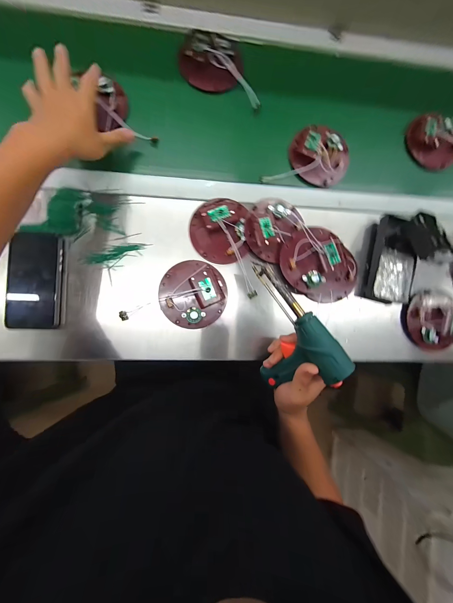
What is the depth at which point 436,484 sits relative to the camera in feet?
2.734

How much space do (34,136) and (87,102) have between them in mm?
97

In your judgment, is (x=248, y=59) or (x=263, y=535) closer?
(x=263, y=535)

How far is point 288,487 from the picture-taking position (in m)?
0.313

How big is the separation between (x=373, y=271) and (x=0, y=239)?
581 mm

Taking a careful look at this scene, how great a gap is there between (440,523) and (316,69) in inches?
49.32

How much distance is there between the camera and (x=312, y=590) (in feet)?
0.836

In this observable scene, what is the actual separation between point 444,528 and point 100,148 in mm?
1276

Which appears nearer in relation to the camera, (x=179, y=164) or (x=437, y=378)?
(x=179, y=164)

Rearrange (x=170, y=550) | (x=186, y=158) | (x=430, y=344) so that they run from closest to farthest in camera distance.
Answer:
(x=170, y=550) < (x=430, y=344) < (x=186, y=158)

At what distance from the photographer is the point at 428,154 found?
1.468 ft

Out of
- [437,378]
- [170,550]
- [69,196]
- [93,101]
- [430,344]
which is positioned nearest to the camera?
[170,550]

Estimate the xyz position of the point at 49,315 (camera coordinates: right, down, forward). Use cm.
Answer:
(-29.6, 2.4, 35.8)

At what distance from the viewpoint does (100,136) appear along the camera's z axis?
33.1 centimetres

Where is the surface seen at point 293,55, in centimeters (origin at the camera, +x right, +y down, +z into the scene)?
(13.8, -50.3, 43.7)

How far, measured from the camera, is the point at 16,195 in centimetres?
26.1

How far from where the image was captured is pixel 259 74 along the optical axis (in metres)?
0.461

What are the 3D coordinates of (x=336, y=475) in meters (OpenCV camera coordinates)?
(0.526, 0.838, 1.026)

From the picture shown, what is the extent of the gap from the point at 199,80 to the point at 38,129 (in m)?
0.331

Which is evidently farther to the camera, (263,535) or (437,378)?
(437,378)

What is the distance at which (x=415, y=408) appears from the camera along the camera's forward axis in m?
0.720

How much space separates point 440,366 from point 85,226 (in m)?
1.007

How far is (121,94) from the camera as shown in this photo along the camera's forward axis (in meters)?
0.392
